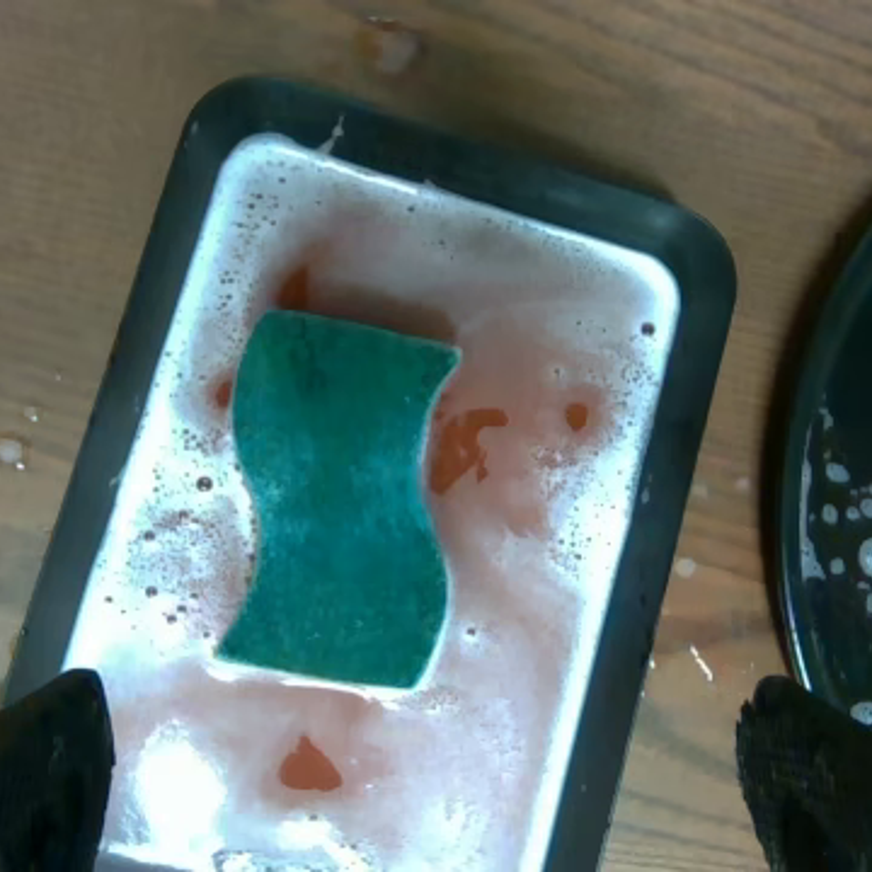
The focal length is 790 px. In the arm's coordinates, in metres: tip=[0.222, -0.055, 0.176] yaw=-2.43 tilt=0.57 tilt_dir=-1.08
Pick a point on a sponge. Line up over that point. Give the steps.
Sponge: pixel (342, 505)
Where the gripper would land: (352, 586)
Gap right in the picture ≈ -0.004 m
Gap up in the picture ≈ 0.027 m
Picture right, in the arm's axes = (cos(yaw), sin(yaw)) = (cos(-2.43), sin(-2.43)) = (-0.757, -0.653)
Picture up, in the arm's axes = (-sin(yaw), cos(yaw)) = (0.653, -0.757)
Move = gap right × picture right + gap up × picture up = -0.004 × (-0.757, -0.653) + 0.027 × (0.653, -0.757) = (0.021, -0.018) m
Target = tip + move = (0.222, -0.055) + (0.021, -0.018) = (0.243, -0.073) m
Length of the move = √(0.021² + (-0.018)²) = 0.028 m
Lined up to begin with (within 0.02 m)? 0.028 ≥ 0.02, so no
